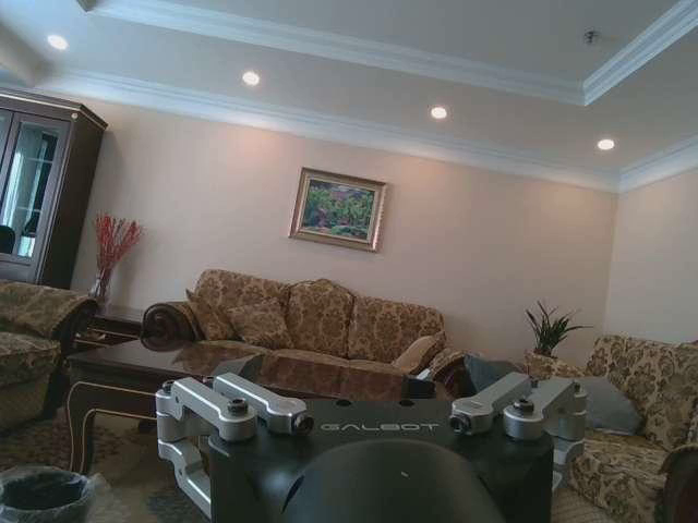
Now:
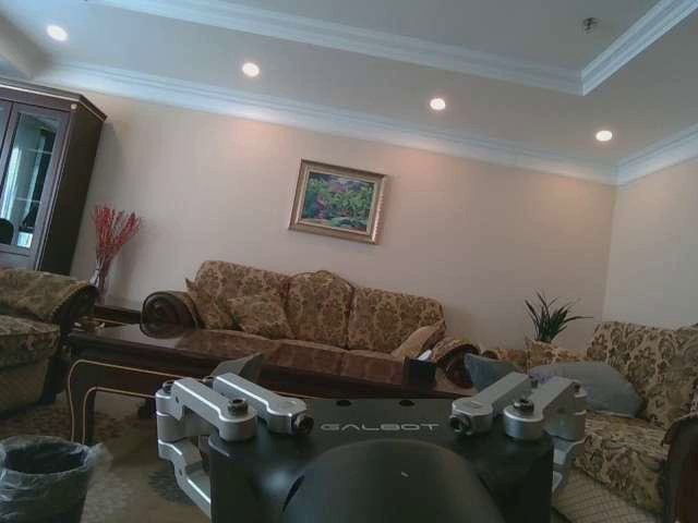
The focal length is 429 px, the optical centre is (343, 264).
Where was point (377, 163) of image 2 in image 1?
[378, 172]
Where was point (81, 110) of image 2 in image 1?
[81, 119]
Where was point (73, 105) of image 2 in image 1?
[74, 114]
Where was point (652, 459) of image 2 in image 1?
[650, 487]
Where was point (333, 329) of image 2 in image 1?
[333, 339]
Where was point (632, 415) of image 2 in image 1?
[631, 433]
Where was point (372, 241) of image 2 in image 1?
[372, 249]
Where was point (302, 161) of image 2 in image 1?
[303, 169]
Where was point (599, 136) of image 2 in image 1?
[600, 145]
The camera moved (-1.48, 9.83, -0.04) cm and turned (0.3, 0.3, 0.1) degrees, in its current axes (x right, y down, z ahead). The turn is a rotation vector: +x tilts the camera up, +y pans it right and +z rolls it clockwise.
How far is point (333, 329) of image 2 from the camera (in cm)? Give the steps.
Same point in image 1: (333, 339)
Lens distortion: small
With the camera's turn undone = (333, 339) rotated by (-0.3, -0.3, -0.1) degrees = (331, 341)
Shift in y = 341 − 329 = 12 px
Pixels from centre = 341 − 264 = 77 px
Depth = (focal length × move down − pixels from centre × move ahead) ÷ shift = (429 × 9.83 − 77 × (-0.04)) ÷ 12 = (4217.07 − (-3.08)) ÷ 12 = 4220.15 ÷ 12 = 351.7 cm
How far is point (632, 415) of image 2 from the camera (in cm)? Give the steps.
Same point in image 1: (631, 433)
Lens distortion: small
With the camera's turn undone = (631, 433) rotated by (-0.3, -0.3, -0.1) degrees = (629, 435)
Shift in y = 435 − 415 = 20 px
Pixels from centre = 435 − 264 = 171 px
Depth = (focal length × move down − pixels from centre × move ahead) ÷ shift = (429 × 9.83 − 171 × (-0.04)) ÷ 20 = (4217.07 − (-6.84)) ÷ 20 = 4223.91 ÷ 20 = 211.2 cm
